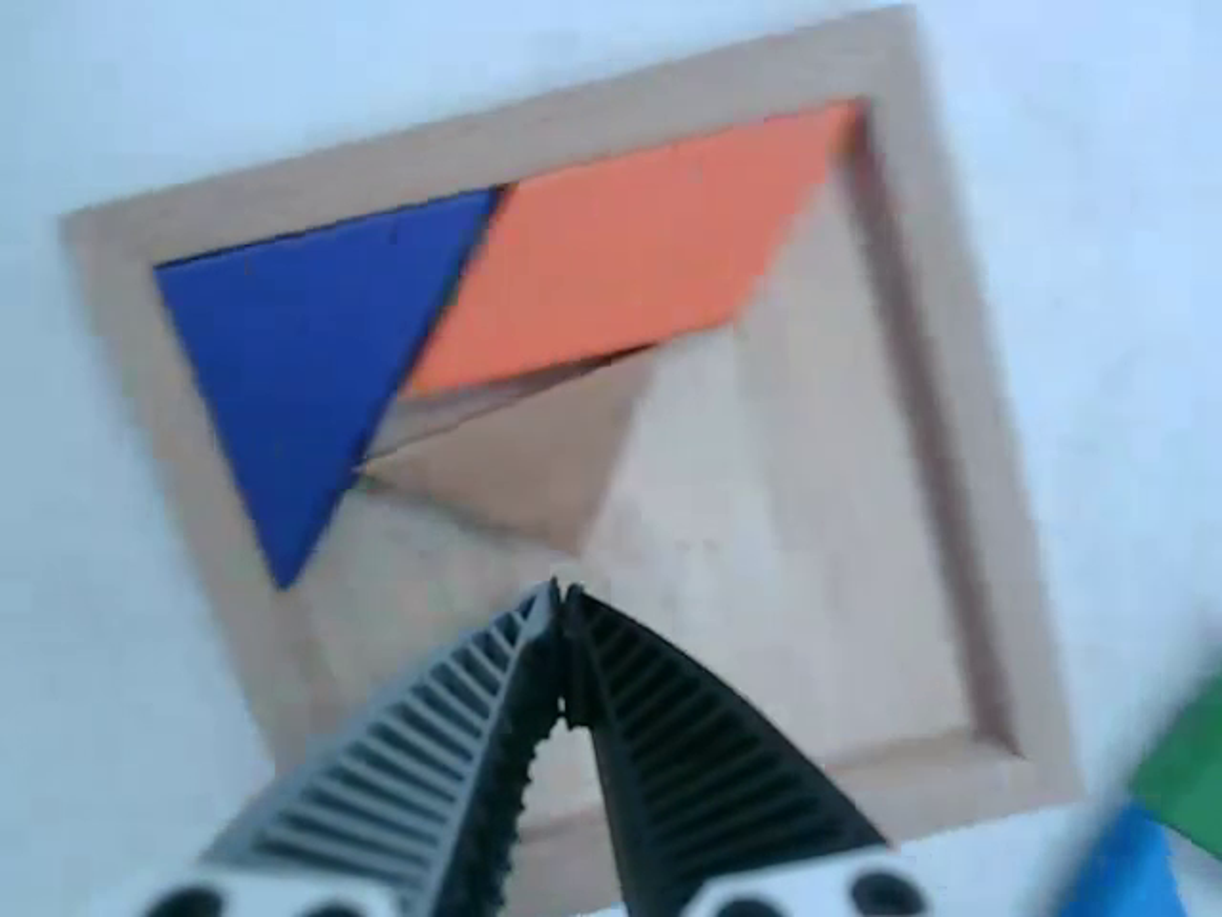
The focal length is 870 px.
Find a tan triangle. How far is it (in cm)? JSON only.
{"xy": [527, 467], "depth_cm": 13.8}
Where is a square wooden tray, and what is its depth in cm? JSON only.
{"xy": [850, 574], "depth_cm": 14.8}
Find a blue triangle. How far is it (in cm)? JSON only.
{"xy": [302, 329], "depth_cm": 13.2}
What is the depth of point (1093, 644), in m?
0.15
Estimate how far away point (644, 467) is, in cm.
14.2
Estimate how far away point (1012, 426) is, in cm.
14.1
